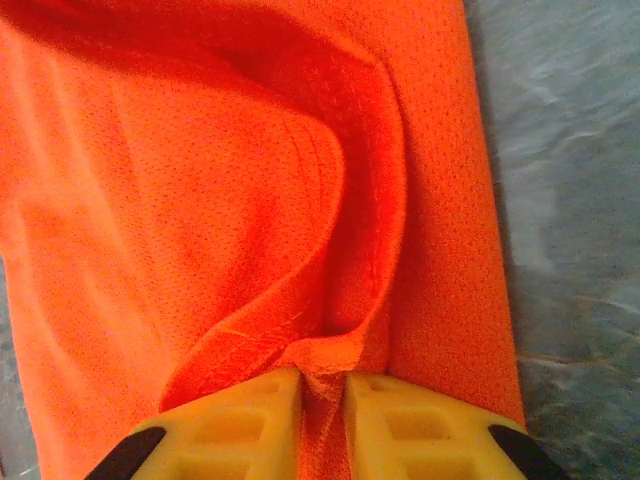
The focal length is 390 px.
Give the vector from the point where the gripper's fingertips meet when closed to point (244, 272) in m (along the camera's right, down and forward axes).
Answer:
(-0.020, -0.027, 0.002)

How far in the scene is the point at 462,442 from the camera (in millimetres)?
60

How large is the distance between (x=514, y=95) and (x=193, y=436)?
3.06 inches

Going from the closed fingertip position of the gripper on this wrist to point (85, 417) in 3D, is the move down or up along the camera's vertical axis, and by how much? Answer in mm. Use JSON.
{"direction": "down", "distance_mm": 26}

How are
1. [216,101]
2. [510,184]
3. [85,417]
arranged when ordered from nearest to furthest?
[510,184] < [216,101] < [85,417]

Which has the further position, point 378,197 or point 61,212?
point 61,212

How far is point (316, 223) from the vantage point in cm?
8.6

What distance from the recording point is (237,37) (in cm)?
8.6

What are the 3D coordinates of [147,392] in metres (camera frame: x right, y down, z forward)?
(-0.053, 0.046, 0.116)

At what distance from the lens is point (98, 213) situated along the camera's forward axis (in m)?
0.118

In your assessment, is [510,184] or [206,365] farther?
[206,365]

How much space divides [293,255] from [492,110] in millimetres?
50

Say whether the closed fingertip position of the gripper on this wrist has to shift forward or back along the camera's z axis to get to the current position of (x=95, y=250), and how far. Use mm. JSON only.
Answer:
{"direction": "forward", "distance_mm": 32}

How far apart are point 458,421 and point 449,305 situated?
0.020 metres

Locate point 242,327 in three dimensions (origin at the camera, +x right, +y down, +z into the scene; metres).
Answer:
(-0.019, 0.021, 0.089)

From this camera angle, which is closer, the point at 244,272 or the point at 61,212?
the point at 244,272

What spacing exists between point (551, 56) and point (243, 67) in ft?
0.205

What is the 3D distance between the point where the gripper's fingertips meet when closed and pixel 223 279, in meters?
0.035

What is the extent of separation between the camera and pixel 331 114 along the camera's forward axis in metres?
0.081

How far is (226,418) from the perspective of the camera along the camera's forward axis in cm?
7.1

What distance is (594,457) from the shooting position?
67mm

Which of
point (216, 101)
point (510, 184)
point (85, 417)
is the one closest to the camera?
point (510, 184)

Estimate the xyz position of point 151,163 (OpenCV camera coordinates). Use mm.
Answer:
(-44, -19, 100)

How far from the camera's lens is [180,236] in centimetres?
9.8

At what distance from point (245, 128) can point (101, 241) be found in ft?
0.216

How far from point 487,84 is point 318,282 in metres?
0.050

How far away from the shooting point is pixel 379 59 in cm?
7.3
